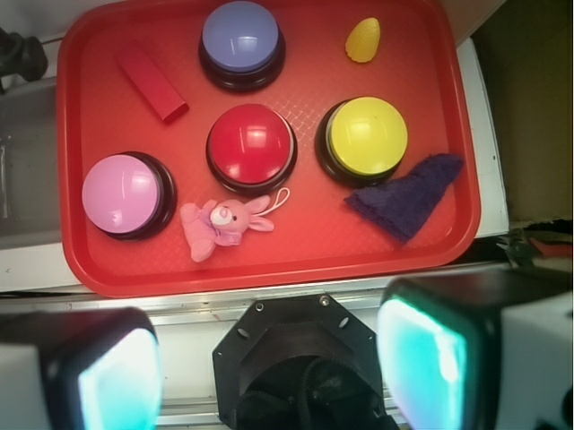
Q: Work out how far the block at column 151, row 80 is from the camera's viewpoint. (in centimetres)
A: 28.4cm
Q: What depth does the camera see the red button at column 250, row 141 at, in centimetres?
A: 25.9cm
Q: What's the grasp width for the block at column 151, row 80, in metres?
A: 0.029m
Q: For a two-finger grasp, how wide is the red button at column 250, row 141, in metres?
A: 0.080m
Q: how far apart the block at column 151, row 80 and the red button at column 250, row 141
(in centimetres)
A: 12.4cm
